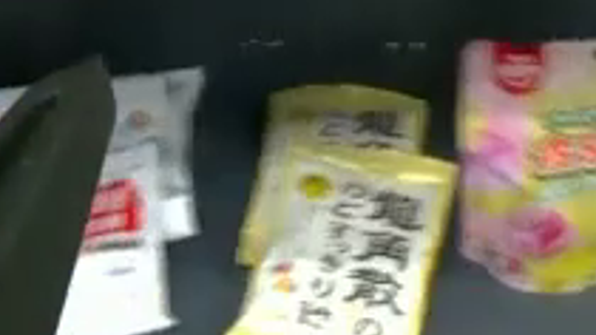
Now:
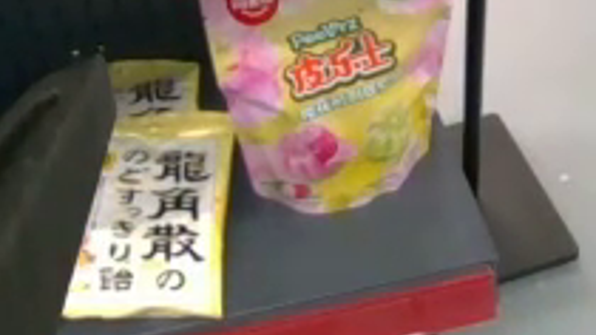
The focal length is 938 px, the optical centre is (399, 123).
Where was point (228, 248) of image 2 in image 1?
[429, 308]
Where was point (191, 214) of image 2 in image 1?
[398, 263]
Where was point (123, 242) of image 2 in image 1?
[327, 278]
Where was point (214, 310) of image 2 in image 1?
out of view
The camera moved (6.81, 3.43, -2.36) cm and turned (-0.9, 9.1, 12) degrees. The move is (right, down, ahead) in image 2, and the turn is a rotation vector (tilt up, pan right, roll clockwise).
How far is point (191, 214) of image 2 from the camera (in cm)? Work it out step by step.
In image 1: (398, 263)
Lens distortion: small
With the camera's turn undone = (398, 263) rotated by (0.9, -9.1, -12) degrees = (277, 262)
Disparity in x = 277 - 191 = 86 px
Pixels from centre = 277 - 399 = -122 px
Depth = (focal length * move right - pixels from centre * move ahead) / disparity = (938 * 6.81 - (-122) * (-2.36)) / 86 = (6387.78 - 287.92) / 86 = 6099.86 / 86 = 70.9 cm
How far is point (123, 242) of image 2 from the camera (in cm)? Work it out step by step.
In image 1: (327, 278)
Lens distortion: small
With the camera's turn undone = (327, 278) rotated by (0.9, -9.1, -12) degrees = (209, 294)
Disparity in x = 209 - 123 = 86 px
Pixels from centre = 209 - 399 = -190 px
Depth = (focal length * move right - pixels from centre * move ahead) / disparity = (938 * 6.81 - (-190) * (-2.36)) / 86 = (6387.78 - 448.4) / 86 = 5939.38 / 86 = 69.1 cm
